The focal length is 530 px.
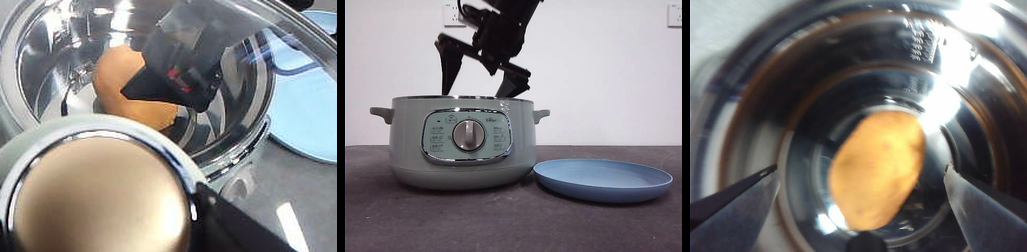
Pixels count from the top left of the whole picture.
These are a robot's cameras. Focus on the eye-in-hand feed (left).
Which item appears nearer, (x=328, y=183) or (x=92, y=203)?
(x=92, y=203)

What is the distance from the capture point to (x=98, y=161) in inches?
4.40

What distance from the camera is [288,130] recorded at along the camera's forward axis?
0.586 meters

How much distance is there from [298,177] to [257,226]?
0.471 metres

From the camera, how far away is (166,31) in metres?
0.305

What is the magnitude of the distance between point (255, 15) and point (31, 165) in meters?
0.124

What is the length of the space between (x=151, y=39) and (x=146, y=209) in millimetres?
214

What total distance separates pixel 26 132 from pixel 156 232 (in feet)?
0.129

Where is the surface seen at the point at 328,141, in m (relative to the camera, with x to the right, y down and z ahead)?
(0.163, 0.016, 0.584)

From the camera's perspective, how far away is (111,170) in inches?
4.39

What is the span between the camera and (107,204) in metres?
0.108

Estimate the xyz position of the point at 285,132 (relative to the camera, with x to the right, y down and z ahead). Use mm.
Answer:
(121, 6, 583)

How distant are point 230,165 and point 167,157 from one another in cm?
31.5

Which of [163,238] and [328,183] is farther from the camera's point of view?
[328,183]

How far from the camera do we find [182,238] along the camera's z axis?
11.0 cm

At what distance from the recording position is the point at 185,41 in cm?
30.8

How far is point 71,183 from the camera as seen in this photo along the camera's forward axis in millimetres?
109

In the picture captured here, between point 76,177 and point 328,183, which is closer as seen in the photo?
point 76,177

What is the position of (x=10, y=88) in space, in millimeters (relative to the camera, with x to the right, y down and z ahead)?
(-104, -24, 342)

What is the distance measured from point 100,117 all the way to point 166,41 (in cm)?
19.8

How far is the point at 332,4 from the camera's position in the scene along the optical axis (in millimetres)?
704
